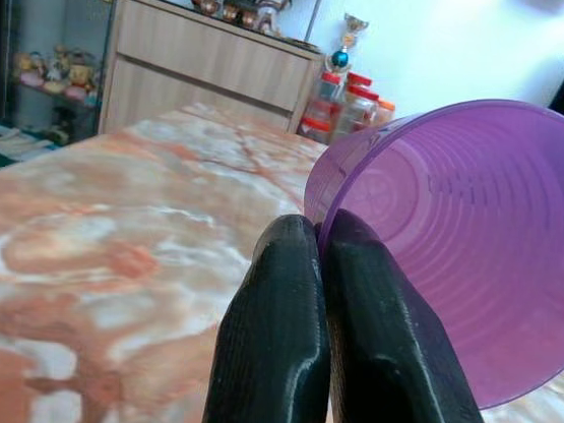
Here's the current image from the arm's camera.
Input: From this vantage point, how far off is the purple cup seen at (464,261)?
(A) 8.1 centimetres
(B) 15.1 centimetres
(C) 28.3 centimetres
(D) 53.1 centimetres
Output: (B)
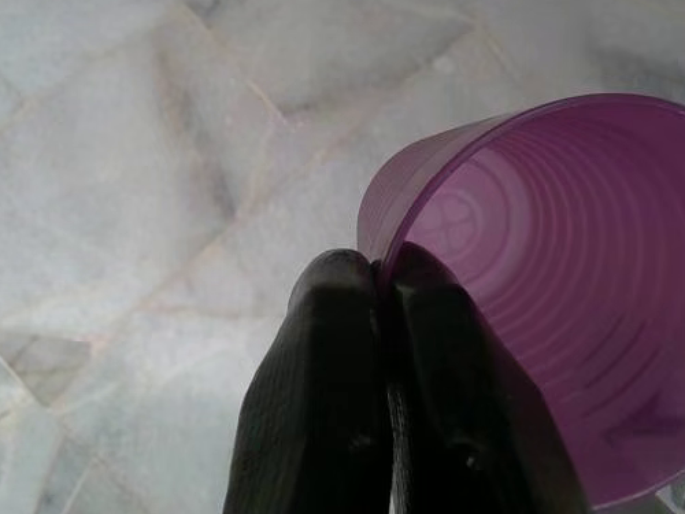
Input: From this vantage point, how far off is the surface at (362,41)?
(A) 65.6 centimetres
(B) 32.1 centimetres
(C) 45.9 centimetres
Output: (A)
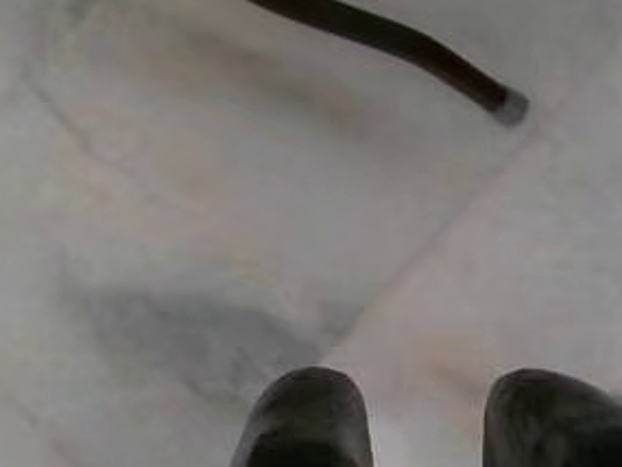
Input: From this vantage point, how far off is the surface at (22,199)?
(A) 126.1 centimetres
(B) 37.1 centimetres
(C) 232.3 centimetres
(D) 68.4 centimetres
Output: (D)
